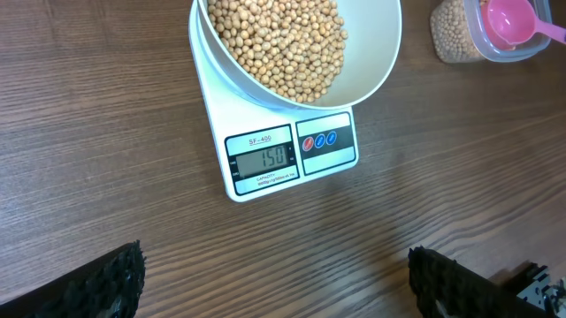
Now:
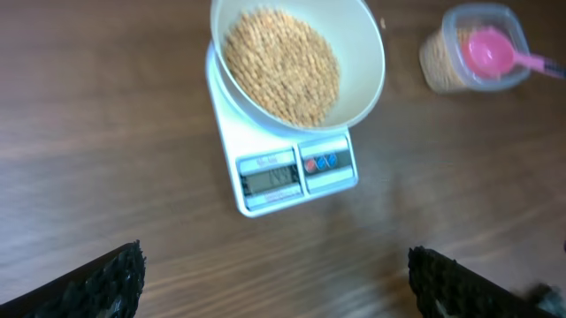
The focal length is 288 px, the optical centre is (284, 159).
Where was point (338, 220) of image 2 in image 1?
[335, 202]
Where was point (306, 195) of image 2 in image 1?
[302, 177]
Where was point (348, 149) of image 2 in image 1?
[349, 127]
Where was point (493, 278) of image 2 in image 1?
[486, 259]
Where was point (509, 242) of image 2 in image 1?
[505, 222]
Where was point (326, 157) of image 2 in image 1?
[326, 136]
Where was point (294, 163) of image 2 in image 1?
[290, 143]
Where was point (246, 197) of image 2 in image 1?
[235, 180]
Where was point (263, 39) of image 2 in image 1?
out of view
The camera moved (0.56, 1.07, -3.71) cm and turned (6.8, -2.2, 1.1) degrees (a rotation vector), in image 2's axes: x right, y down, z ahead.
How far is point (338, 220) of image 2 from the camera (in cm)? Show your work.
Same point in image 1: (335, 202)
Lens distortion: small
Without the rotation = (335, 202) rotated by (-6.8, 2.2, -1.1) degrees = (349, 237)
Parallax in y = 237 − 220 = 17 px
Pixels from centre = 237 − 159 = 78 px
Depth = (focal length × move down − pixels from centre × move ahead) / parallax = (288 × 1.07 − 78 × (-3.71)) / 17 = (308.16 − (-289.38)) / 17 = 597.54 / 17 = 35.1 cm
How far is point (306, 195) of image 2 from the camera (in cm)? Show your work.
Same point in image 1: (302, 177)
Lens distortion: small
Without the rotation = (302, 177) rotated by (-6.8, 2.2, -1.1) degrees = (314, 211)
Parallax in y = 211 − 195 = 16 px
Pixels from centre = 211 − 159 = 52 px
Depth = (focal length × move down − pixels from centre × move ahead) / parallax = (288 × 1.07 − 52 × (-3.71)) / 16 = (308.16 − (-192.92)) / 16 = 501.08 / 16 = 31.3 cm
